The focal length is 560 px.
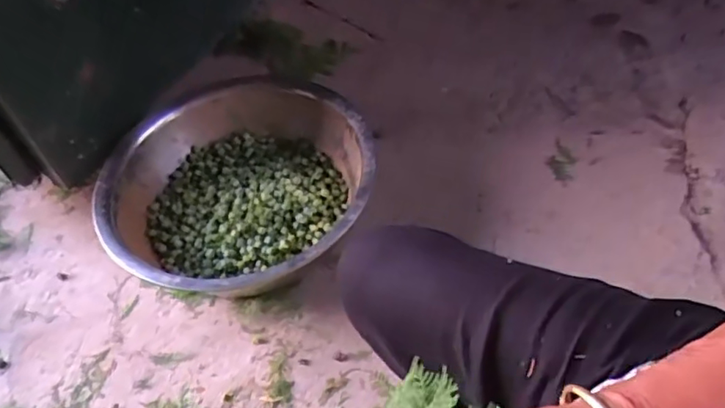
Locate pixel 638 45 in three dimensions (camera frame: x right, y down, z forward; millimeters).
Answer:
(626, -358, 1278)

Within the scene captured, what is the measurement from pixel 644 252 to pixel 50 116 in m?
1.005

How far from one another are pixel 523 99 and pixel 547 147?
173 millimetres

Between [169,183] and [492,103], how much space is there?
70.0 centimetres

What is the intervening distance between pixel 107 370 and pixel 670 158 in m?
1.047

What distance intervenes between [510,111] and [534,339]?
840mm

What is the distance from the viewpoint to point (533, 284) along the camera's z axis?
45.0 centimetres

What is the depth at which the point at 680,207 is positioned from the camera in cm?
97.7

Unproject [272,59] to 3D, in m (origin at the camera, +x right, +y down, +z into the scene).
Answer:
(-0.209, -0.338, 1.313)

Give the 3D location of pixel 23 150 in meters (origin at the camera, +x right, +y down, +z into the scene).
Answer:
(-0.577, -0.090, 0.959)

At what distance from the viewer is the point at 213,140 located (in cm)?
110.1

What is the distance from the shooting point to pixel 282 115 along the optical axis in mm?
1076

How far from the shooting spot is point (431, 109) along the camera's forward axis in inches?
50.23

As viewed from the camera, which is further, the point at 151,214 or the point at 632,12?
the point at 632,12

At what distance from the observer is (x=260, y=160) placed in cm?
106.3

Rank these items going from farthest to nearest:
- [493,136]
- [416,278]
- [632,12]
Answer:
1. [632,12]
2. [493,136]
3. [416,278]

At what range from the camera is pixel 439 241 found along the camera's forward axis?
0.513 meters

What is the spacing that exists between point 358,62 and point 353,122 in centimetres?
47.1

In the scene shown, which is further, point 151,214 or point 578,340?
point 151,214

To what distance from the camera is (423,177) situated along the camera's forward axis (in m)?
1.062

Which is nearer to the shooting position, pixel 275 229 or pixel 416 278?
pixel 416 278

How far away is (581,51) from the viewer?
1.279m

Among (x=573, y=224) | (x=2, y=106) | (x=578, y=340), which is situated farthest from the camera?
(x=573, y=224)
